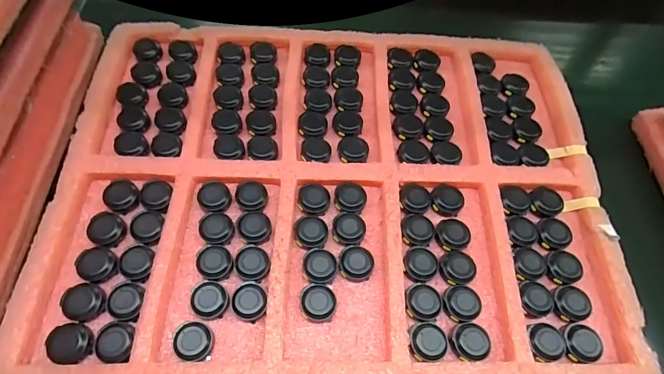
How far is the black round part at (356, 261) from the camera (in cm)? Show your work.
Edge pixels: (338, 263), (374, 263)
Real size ≈ 3.0 cm
Apparent size = 374 − 338 = 36 px
Focal length ≈ 370 px
Depth = focal length × real size ÷ apparent size = 370 × 3.0 ÷ 36 = 30.8 cm
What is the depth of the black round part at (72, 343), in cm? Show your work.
Edge pixels: (45, 342), (93, 341)
Real size ≈ 3.6 cm
Apparent size = √((93 − 45)² + (342 − 341)²) = 48 px
Depth = focal length × real size ÷ apparent size = 370 × 3.6 ÷ 48 = 27.8 cm
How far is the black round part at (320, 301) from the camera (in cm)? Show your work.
Edge pixels: (318, 284), (318, 322)
Real size ≈ 3.1 cm
Apparent size = 322 − 284 = 38 px
Depth = focal length × real size ÷ apparent size = 370 × 3.1 ÷ 38 = 30.2 cm
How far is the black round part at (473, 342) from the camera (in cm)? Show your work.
Edge pixels: (451, 341), (490, 341)
Real size ≈ 3.1 cm
Apparent size = 490 − 451 = 39 px
Depth = focal length × real size ÷ apparent size = 370 × 3.1 ÷ 39 = 29.4 cm
